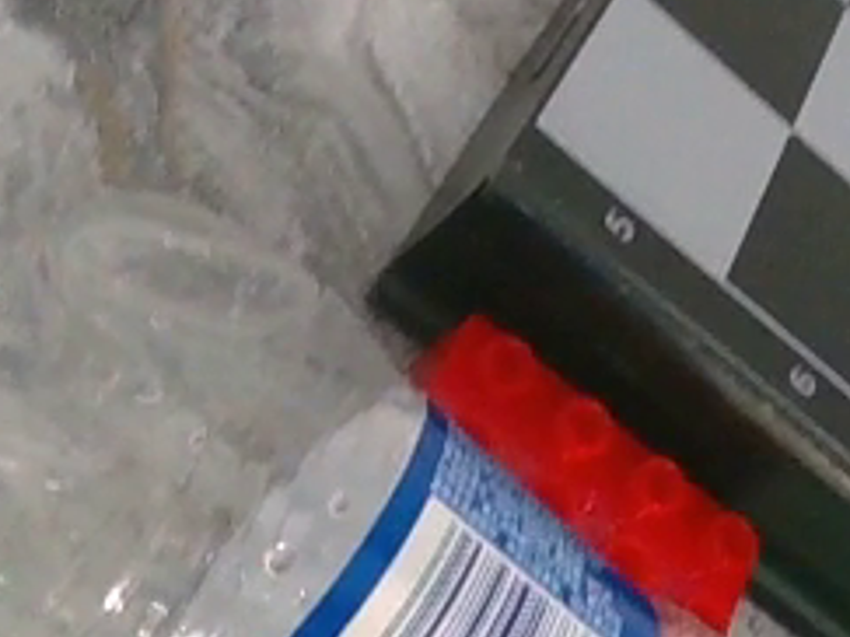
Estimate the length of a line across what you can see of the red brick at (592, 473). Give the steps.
Physical span ~ 6.5 cm
Endpoints: (438, 343), (743, 600)
Span in pixels = sqrt((743 - 438)**2 + (600 - 343)**2) = 399 px
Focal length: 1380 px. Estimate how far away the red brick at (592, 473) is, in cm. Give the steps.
Depth = focal length * physical span / span in pixels = 1380 * 6.5 / 399 = 22.5 cm
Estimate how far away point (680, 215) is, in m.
0.220
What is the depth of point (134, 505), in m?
0.141
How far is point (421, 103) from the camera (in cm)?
25.3
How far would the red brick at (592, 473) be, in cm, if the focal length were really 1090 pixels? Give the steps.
Depth = focal length * physical span / span in pixels = 1090 * 6.5 / 399 = 17.8 cm
